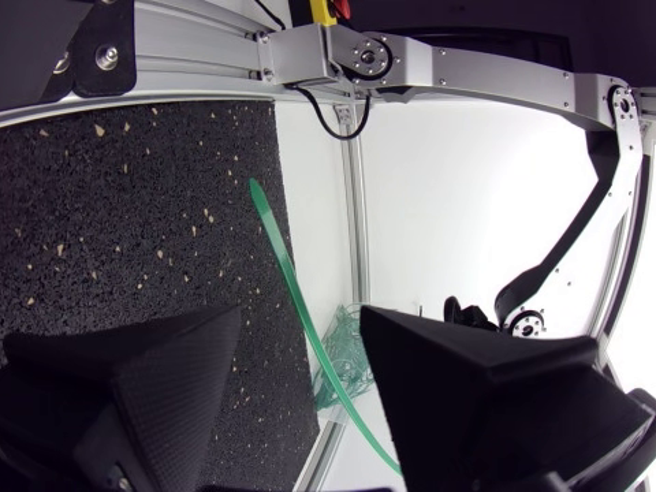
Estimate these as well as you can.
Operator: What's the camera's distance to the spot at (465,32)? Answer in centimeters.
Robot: 194
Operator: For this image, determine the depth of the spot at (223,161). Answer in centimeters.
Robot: 25
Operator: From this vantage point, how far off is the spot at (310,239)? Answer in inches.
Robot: 20
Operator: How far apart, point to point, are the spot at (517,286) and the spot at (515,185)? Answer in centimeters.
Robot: 48
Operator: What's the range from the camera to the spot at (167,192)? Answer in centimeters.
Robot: 19
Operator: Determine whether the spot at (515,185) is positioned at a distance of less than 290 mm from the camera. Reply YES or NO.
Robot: NO
